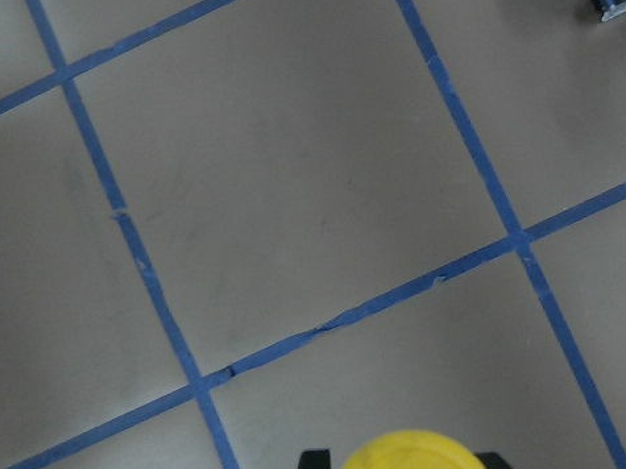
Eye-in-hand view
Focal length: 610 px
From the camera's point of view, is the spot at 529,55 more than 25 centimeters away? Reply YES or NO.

YES

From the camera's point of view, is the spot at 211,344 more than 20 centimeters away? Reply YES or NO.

YES

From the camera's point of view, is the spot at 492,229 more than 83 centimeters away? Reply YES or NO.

NO

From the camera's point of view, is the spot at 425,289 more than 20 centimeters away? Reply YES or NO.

YES

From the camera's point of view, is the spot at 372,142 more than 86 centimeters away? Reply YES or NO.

NO

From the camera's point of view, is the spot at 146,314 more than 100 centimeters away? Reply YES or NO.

NO

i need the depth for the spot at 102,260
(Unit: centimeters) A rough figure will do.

44 centimeters

